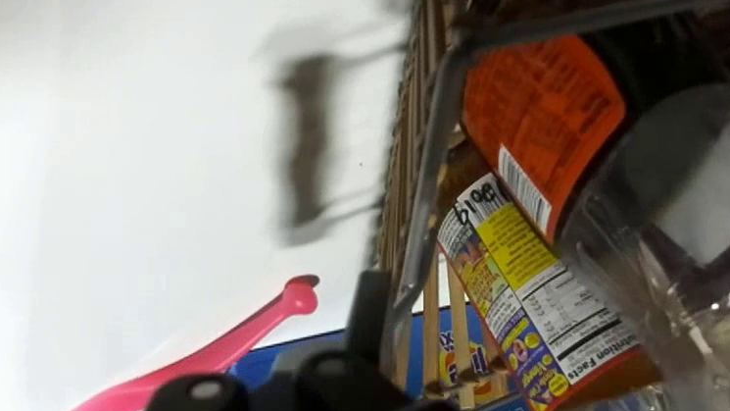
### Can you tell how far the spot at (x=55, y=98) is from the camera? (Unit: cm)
24.4 centimetres

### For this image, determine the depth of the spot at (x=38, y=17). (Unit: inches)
8.7 inches

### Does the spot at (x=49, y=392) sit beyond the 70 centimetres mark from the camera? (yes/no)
No

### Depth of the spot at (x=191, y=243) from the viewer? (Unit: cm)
32.4 centimetres

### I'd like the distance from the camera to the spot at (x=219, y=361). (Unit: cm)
39.3 centimetres

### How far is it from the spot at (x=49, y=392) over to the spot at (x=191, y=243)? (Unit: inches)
5.2 inches

